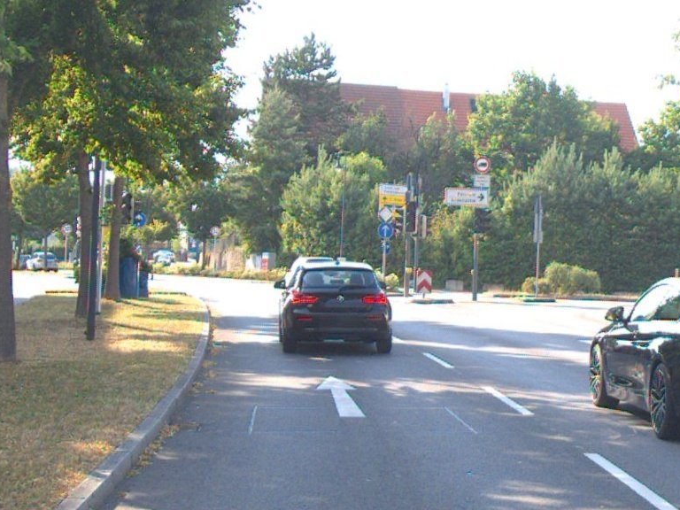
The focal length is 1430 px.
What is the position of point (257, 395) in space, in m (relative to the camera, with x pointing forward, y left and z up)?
(16.13, 0.92, -1.50)

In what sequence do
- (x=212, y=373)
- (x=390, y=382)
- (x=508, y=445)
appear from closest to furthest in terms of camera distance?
1. (x=508, y=445)
2. (x=390, y=382)
3. (x=212, y=373)

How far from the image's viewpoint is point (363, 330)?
22.4m

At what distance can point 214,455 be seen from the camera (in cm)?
1110

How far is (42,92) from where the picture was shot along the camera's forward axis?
69.7 feet

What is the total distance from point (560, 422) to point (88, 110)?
10633mm

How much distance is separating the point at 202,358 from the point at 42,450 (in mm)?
9811

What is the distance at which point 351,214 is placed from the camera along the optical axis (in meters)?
79.7

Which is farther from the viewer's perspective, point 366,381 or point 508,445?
point 366,381

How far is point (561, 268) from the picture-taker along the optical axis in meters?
60.4

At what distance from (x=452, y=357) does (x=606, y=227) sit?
1917 inches

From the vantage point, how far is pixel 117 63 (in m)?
19.0

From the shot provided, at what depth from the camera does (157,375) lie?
16749 mm

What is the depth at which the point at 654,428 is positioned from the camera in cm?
1312

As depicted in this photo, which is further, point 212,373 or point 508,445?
point 212,373

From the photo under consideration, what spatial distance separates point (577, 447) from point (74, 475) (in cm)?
443

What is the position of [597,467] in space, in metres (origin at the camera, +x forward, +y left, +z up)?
(10.61, -1.92, -1.52)

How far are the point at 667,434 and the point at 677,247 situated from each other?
187ft

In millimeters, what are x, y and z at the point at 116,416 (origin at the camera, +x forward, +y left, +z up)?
(12663, 1950, -1352)

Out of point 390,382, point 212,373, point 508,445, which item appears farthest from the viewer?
point 212,373

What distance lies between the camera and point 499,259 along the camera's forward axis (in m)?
72.5

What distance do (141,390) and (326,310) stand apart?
25.2 feet
